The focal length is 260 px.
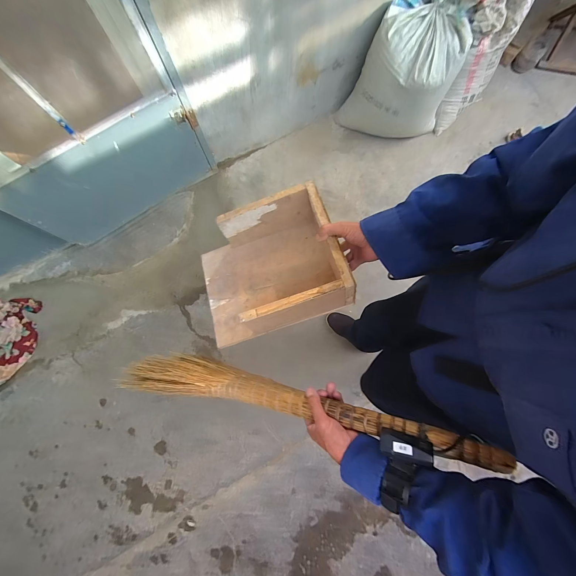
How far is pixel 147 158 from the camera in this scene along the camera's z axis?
1.141 meters

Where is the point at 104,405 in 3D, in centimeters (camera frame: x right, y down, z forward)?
(-85.6, 54.8, 122.7)

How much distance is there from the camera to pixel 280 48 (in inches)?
42.24

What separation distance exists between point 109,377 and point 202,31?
1.434 metres

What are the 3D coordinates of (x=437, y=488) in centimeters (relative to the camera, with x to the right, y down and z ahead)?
(19.0, 25.4, 33.4)

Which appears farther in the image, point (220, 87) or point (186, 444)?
point (186, 444)

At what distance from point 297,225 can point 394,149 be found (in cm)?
122.0

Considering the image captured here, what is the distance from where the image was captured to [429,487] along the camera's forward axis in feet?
1.106

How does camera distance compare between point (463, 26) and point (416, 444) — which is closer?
point (416, 444)

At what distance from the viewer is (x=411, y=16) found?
1.124 m

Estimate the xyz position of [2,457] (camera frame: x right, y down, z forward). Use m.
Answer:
(-1.289, 0.763, 1.186)

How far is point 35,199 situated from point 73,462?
110.8 cm

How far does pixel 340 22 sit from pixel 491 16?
0.696m

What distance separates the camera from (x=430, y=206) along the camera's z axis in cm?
38.5

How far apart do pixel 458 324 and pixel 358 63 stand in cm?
151.5

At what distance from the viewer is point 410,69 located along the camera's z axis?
1.145m

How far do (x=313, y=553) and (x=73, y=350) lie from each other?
141.0 cm

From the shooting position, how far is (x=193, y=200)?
141.6cm

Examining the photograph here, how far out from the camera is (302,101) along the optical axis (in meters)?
1.380

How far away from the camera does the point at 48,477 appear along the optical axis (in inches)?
45.40

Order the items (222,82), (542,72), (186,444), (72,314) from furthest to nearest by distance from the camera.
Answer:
(542,72) → (72,314) → (186,444) → (222,82)

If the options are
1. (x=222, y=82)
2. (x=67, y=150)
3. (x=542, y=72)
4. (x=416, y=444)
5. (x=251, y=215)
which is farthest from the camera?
(x=542, y=72)

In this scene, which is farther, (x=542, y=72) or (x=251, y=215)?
(x=542, y=72)
